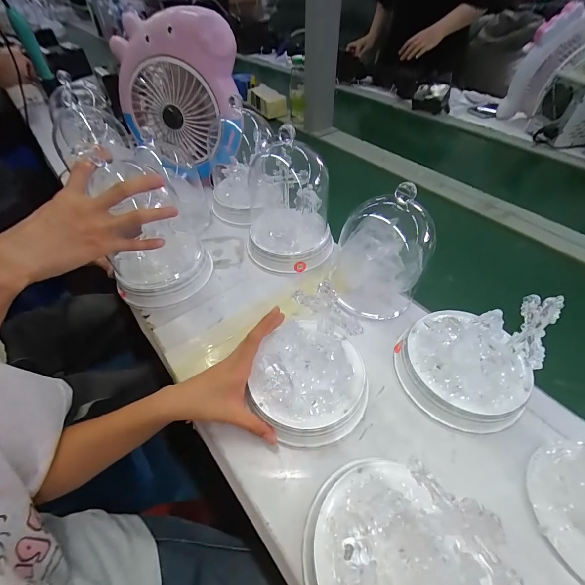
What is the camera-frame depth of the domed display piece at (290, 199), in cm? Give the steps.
Edge pixels: (290, 124), (290, 274)
Physical span across the view ≈ 23.6 cm
Apparent span = 274 - 124 = 150 px
Focal length ≈ 310 px
Distance = focal length * physical span / apparent span = 310 * 23.6 / 150 = 48.8 cm
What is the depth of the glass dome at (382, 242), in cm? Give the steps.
Edge pixels: (413, 183), (354, 315)
Physical span across the view ≈ 20.1 cm
Apparent span = sqrt((413 - 354)^2 + (315 - 183)^2) = 145 px
Distance = focal length * physical span / apparent span = 310 * 20.1 / 145 = 43.0 cm
